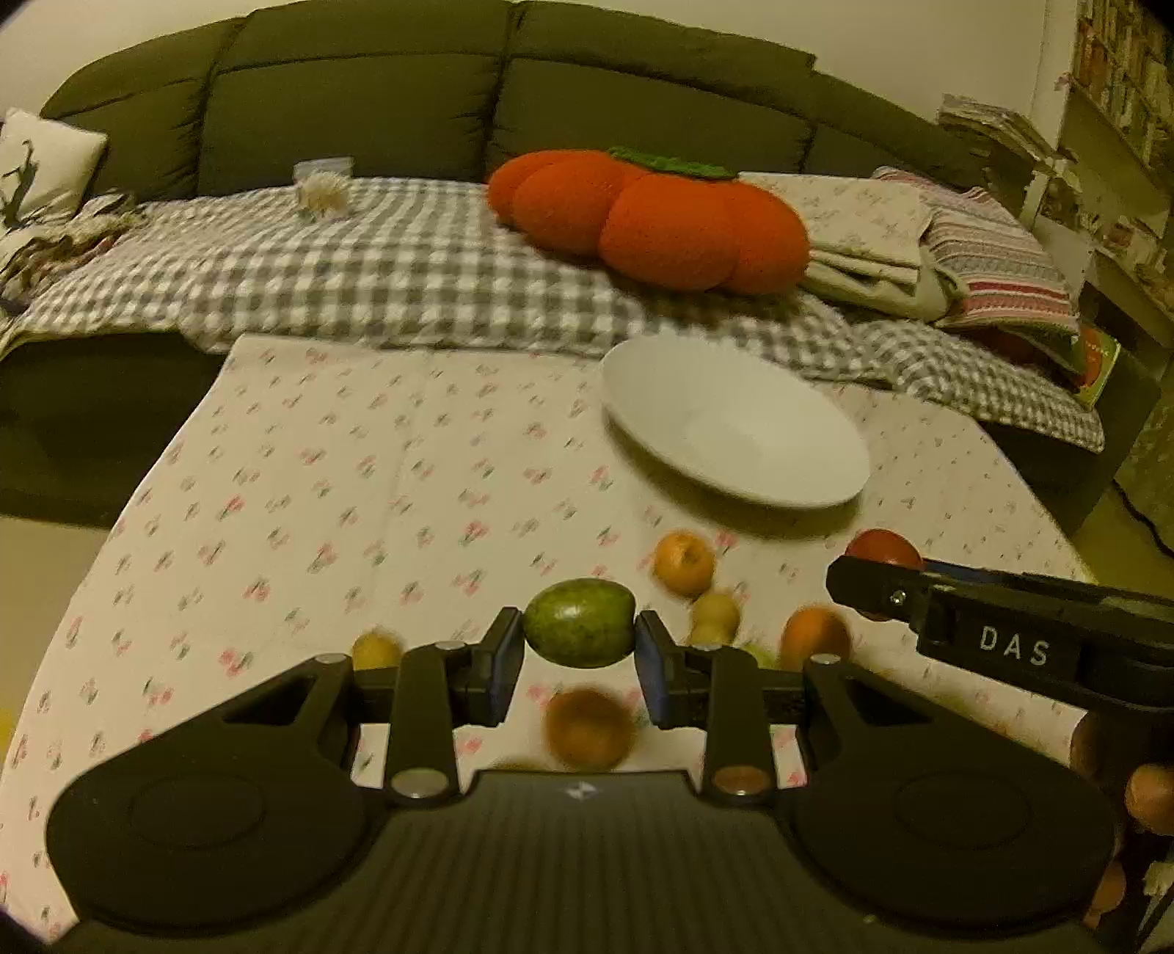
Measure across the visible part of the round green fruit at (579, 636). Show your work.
Real size ≈ 2.5 cm
Opposite edges: (579, 579), (579, 668)
Size in pixels = 668 − 579 = 89 px
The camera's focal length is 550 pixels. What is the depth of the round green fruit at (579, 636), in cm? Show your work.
Distance from the camera = focal length × real size / size in pixels = 550 × 2.5 / 89 = 15.4 cm
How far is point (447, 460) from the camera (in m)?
0.353
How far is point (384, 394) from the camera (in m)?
0.400
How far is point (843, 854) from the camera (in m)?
0.044
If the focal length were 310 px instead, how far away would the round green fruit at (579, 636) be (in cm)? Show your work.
Distance from the camera = focal length × real size / size in pixels = 310 × 2.5 / 89 = 8.7 cm
